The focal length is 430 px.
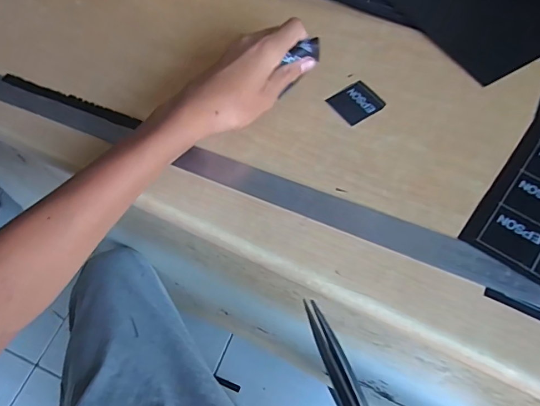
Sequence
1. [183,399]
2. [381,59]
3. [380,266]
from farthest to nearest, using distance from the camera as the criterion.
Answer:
[183,399] > [381,59] > [380,266]

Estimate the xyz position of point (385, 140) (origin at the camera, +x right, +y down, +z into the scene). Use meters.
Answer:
(0.100, -0.055, 0.385)

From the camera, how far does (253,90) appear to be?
35.1 cm

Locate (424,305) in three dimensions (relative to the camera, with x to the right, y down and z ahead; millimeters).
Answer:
(108, 72, 310)

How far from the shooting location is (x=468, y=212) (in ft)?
1.15

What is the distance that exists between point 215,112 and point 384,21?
0.24 m

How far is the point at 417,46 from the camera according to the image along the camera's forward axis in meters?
0.44

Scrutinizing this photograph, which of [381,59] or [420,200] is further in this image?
[381,59]

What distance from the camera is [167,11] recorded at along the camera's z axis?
18.77 inches

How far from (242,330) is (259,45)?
553mm

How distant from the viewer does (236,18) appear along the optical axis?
46.7 cm

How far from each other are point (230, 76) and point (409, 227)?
18.3 cm

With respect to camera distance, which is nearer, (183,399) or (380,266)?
(380,266)

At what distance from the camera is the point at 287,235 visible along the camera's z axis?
1.102ft

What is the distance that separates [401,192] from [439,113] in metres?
0.09

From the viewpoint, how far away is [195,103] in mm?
328

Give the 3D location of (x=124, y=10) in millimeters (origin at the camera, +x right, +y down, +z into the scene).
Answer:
(-164, -215, 475)

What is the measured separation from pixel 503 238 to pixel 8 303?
0.36 m

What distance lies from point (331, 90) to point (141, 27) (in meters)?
0.22

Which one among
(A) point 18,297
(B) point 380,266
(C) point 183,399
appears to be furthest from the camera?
(C) point 183,399

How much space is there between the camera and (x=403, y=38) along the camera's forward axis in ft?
1.48

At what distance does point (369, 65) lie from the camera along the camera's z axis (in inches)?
16.82

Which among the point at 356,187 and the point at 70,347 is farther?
the point at 70,347
